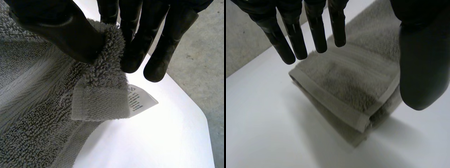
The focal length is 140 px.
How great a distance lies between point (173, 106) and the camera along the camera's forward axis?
1.389 feet

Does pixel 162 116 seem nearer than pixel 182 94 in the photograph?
Yes

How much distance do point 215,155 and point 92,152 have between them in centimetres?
72.4

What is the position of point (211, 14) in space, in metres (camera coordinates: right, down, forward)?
(0.342, -0.231, 0.462)

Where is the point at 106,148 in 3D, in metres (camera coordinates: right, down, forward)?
(-0.006, 0.096, 0.202)

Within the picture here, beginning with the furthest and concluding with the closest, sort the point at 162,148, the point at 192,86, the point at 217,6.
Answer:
the point at 192,86, the point at 217,6, the point at 162,148

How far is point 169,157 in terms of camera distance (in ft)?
0.889

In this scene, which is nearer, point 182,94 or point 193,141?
point 193,141

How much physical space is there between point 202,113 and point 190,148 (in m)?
0.286

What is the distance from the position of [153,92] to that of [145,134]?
159 mm

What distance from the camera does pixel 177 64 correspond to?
0.573 metres

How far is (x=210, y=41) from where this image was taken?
49.0 cm

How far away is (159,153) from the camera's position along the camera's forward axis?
0.261m

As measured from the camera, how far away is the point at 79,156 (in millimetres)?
172

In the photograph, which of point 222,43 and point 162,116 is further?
point 222,43

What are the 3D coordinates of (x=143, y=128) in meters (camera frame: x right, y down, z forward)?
(0.066, 0.091, 0.275)

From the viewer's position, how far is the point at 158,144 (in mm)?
274

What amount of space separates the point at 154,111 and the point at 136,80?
97 mm

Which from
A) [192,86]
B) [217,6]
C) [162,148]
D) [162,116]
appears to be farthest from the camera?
[192,86]

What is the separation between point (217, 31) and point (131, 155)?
510 mm

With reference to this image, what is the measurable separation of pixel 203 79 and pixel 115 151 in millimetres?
509

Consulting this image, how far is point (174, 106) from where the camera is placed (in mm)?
425

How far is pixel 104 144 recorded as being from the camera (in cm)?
20.2
